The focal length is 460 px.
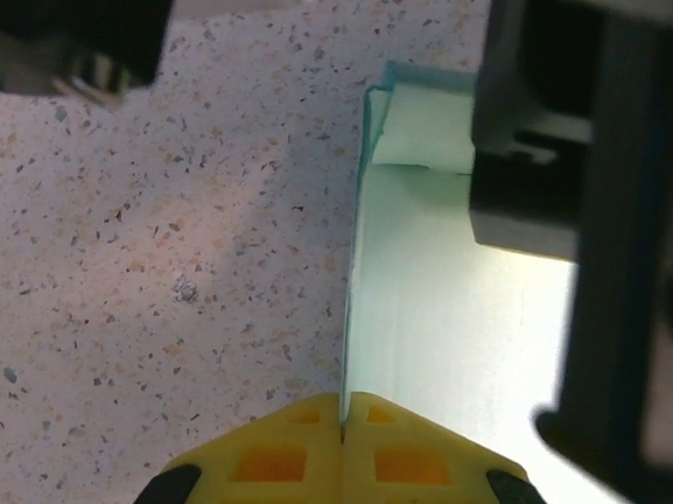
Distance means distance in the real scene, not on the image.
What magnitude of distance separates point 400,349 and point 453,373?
0.62 inches

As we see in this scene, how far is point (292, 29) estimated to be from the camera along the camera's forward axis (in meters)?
0.140

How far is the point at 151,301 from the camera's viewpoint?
0.140 meters

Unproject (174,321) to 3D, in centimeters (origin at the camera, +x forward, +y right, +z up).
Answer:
(13.9, -5.0, -2.1)

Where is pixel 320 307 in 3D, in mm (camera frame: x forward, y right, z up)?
(135, -5, -16)

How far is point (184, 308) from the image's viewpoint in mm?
139

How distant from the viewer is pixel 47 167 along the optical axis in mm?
146

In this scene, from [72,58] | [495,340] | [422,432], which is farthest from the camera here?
[495,340]

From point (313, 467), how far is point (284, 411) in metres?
0.018

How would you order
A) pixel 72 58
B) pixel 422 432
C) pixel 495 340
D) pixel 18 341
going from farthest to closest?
pixel 18 341, pixel 495 340, pixel 422 432, pixel 72 58

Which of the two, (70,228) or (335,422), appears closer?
(335,422)

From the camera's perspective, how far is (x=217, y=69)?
5.57 inches

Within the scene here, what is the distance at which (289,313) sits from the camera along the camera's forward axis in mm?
136

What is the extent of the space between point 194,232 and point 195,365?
0.133 feet

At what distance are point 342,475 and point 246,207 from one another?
0.305ft

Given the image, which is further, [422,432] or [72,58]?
[422,432]

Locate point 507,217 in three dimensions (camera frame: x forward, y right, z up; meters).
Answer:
(0.066, 0.025, 0.005)

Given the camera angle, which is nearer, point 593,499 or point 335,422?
point 335,422

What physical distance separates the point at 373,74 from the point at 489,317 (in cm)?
7.9

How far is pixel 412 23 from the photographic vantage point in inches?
5.37

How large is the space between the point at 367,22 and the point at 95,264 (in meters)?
0.113

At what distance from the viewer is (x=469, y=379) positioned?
0.406 ft

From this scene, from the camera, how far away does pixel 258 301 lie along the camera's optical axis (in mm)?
137
